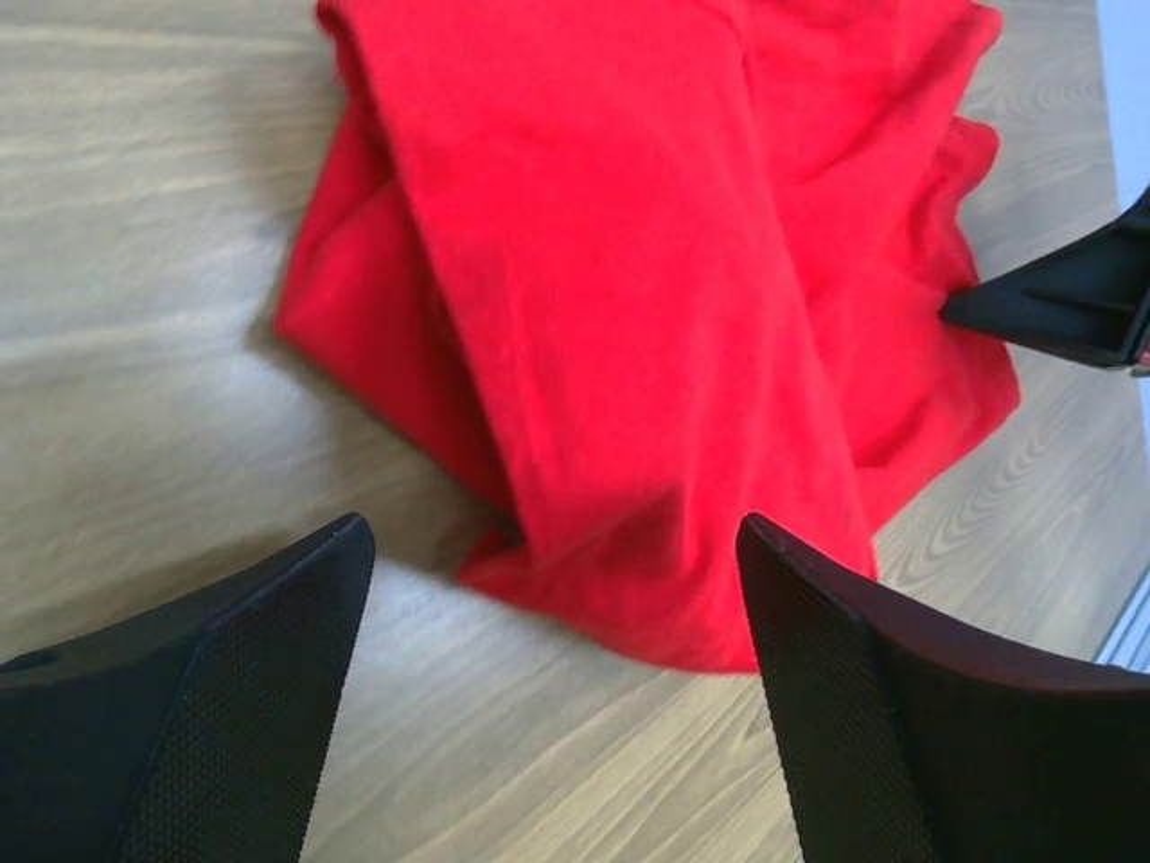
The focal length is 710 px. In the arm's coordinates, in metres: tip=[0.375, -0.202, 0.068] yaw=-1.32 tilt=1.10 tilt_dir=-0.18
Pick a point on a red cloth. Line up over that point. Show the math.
Red cloth: at (633, 252)
Spot straight below the gripper: (527, 527)
Error right in the image ≈ 0.022 m
Error up in the image ≈ 0.063 m
Image right, in the arm's axes = (cos(yaw), sin(yaw)) = (cos(-1.32), sin(-1.32)) = (0.248, -0.969)
Image up, in the arm's axes = (-sin(yaw), cos(yaw)) = (0.969, 0.248)
Move = error right * image right + error up * image up = 0.022 * (0.248, -0.969) + 0.063 * (0.969, 0.248) = (0.067, -0.006) m
Target = tip + move = (0.375, -0.202) + (0.067, -0.006) = (0.442, -0.208) m
Distance to move = sqrt(0.067^2 + (-0.006)^2) = 0.067 m
Lined up already (within 0.02 m)? 0.067 >= 0.02, so no
